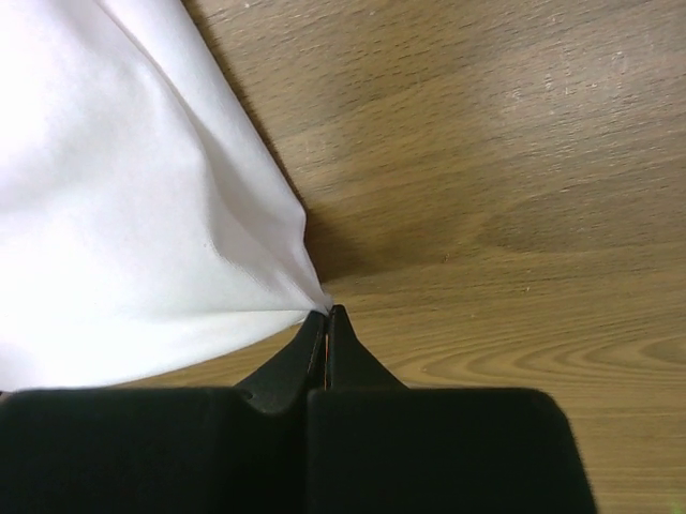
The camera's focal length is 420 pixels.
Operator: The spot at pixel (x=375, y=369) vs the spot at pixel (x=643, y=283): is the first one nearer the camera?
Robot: Yep.
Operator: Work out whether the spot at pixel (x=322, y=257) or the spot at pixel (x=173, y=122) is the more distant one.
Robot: spot at pixel (x=322, y=257)
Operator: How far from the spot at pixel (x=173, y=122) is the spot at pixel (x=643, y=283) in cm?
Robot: 16.3
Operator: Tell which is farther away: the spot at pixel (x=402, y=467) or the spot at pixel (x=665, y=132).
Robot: spot at pixel (x=665, y=132)
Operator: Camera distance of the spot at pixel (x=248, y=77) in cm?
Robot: 12.1
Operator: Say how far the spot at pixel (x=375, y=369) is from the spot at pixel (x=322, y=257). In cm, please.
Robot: 7.6
